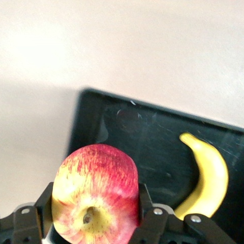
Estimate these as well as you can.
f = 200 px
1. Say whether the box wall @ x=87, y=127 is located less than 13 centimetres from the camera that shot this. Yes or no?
No.
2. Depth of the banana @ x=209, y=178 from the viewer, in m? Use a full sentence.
Looking through the camera, the banana @ x=209, y=178 is about 0.307 metres away.
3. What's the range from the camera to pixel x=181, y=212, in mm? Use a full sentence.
Looking through the camera, pixel x=181, y=212 is about 334 millimetres away.
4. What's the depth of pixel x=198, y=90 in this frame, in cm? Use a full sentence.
From where the picture was taken, pixel x=198, y=90 is about 32.2 centimetres away.
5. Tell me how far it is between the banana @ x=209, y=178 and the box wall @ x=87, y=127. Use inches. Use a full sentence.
Measured point to point, the banana @ x=209, y=178 and the box wall @ x=87, y=127 are 8.1 inches apart.
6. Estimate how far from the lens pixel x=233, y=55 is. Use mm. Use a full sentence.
From where the picture was taken, pixel x=233, y=55 is about 309 millimetres away.
